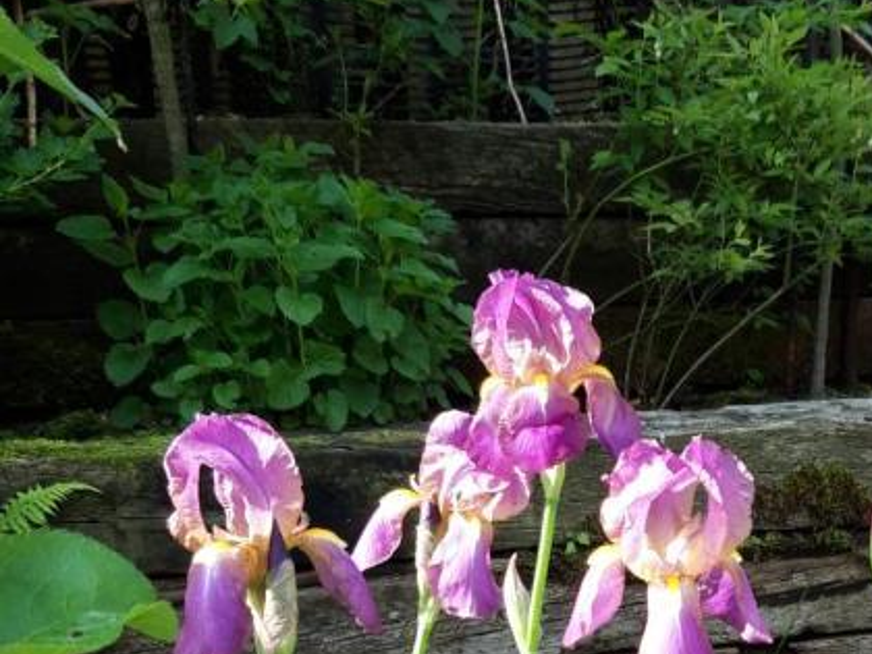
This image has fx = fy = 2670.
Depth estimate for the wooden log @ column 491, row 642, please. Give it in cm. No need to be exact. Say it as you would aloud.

four hundred four centimetres

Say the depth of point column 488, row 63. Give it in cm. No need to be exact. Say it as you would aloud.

four hundred ninety-one centimetres

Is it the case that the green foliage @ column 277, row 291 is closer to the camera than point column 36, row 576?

no

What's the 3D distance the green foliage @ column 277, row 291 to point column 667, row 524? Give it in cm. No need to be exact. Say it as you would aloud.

one hundred eighty-five centimetres

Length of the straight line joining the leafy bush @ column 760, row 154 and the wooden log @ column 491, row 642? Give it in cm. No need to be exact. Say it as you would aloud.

one hundred one centimetres

